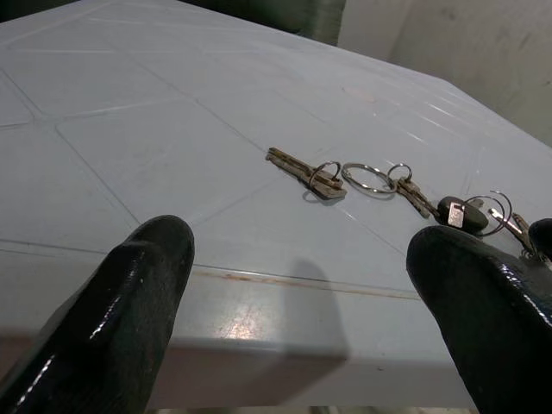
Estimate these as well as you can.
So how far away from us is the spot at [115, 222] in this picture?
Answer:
It's about 5.6 in away.
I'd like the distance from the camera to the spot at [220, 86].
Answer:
Roughly 13.0 in from the viewpoint.
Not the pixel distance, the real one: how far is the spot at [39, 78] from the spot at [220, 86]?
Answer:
About 5.8 in, straight-line.
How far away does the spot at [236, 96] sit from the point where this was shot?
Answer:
I'd estimate 12.6 in.
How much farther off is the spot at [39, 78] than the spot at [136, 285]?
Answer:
Close to 6.5 in.
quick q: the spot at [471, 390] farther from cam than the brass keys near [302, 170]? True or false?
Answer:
False.
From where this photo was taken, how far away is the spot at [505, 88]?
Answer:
Maybe 40.9 in.
